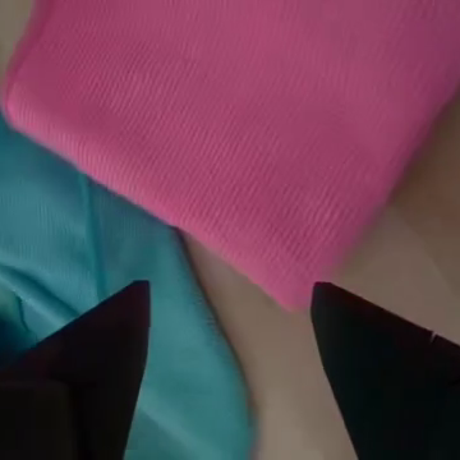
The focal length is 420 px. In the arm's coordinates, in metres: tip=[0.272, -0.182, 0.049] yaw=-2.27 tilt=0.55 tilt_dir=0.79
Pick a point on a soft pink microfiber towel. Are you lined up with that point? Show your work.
Soft pink microfiber towel: pixel (243, 109)
Going straight down, the gripper lands at: (281, 269)
Error right in the image ≈ -0.016 m
Error up in the image ≈ 0.050 m
Image right, in the arm's axes = (cos(yaw), sin(yaw)) = (cos(-2.27), sin(-2.27)) = (-0.644, -0.765)
Image up, in the arm's axes = (-sin(yaw), cos(yaw)) = (0.765, -0.644)
Move = error right × image right + error up × image up = -0.016 × (-0.644, -0.765) + 0.050 × (0.765, -0.644) = (0.049, -0.020) m
New position = tip + move = (0.272, -0.182) + (0.049, -0.020) = (0.321, -0.202) m
Length of the move = √(0.049² + (-0.020)²) = 0.053 m
Lined up (within 0.02 m)? 0.053 ≥ 0.02, so no
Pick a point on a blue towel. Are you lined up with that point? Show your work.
Blue towel: pixel (44, 243)
Going straight down, the gripper lands at: (281, 269)
Error right in the image ≈ -0.119 m
Error up in the image ≈ -0.012 m (as if seen from straight overhead; perspective puts the point's pixel above the landing spot)
Image right, in the arm's axes = (cos(yaw), sin(yaw)) = (cos(-2.27), sin(-2.27)) = (-0.644, -0.765)
Image up, in the arm's axes = (-sin(yaw), cos(yaw)) = (0.765, -0.644)
Move = error right × image right + error up × image up = -0.119 × (-0.644, -0.765) + (-0.012) × (0.765, -0.644) = (0.067, 0.099) m
New position = tip + move = (0.272, -0.182) + (0.067, 0.099) = (0.339, -0.083) m
Length of the move = √(0.067² + 0.099²) = 0.120 m
Lined up (within 0.02 m)? 0.120 ≥ 0.02, so no
